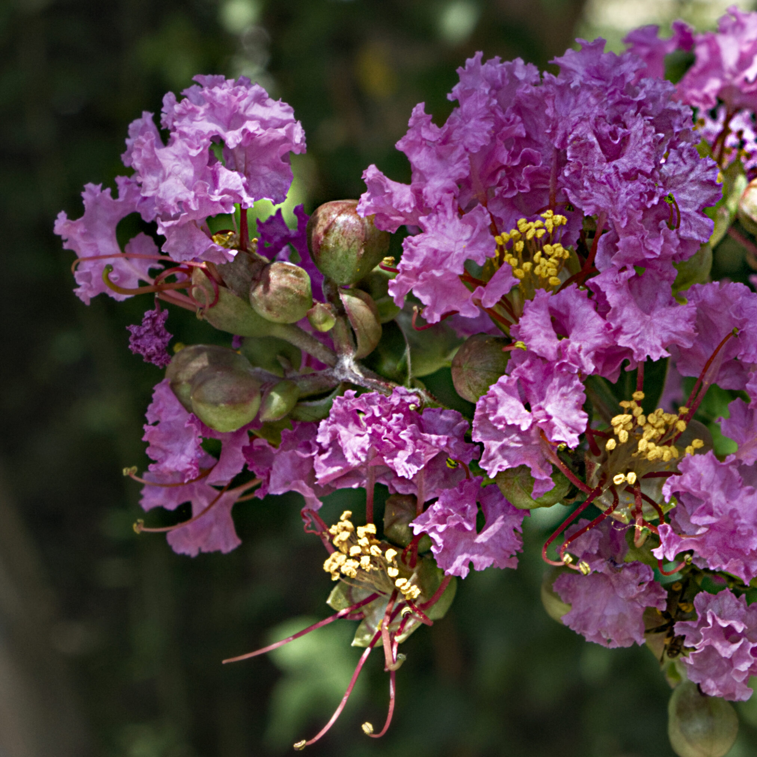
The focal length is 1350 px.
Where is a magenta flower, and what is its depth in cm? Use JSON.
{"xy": [608, 590], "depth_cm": 15.4}
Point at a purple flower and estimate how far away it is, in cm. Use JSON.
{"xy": [192, 475], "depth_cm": 15.9}
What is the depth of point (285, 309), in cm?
15.0
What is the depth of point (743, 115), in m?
0.185
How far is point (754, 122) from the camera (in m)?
0.188
